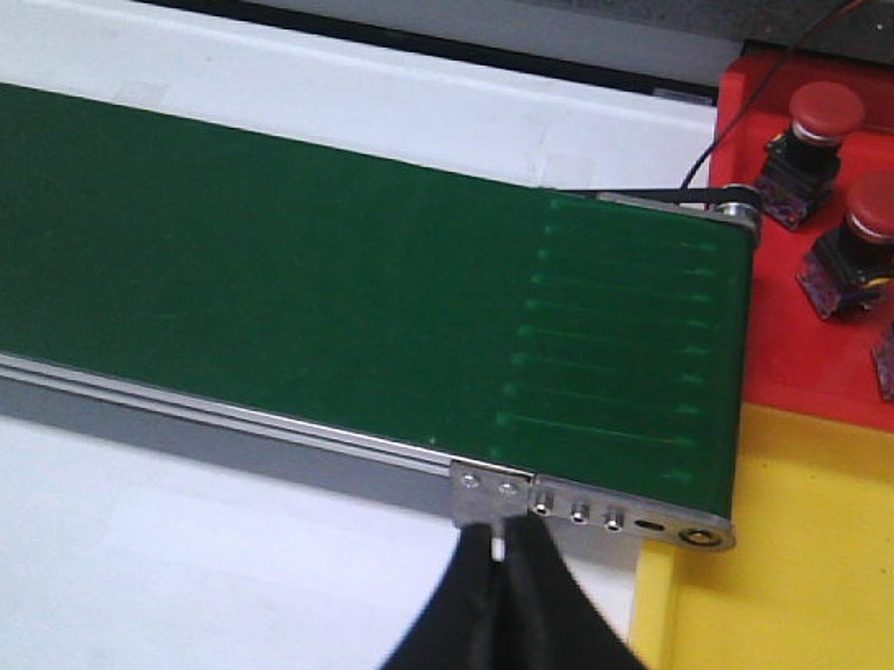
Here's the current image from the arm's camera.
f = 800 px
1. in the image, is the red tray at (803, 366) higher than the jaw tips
Yes
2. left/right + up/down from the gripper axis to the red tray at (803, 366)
Right 15.5 cm, down 7.9 cm
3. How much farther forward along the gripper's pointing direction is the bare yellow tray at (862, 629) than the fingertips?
19.2 cm
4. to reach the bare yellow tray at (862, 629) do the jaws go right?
Yes
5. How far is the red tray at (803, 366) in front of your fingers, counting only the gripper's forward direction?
30.0 cm
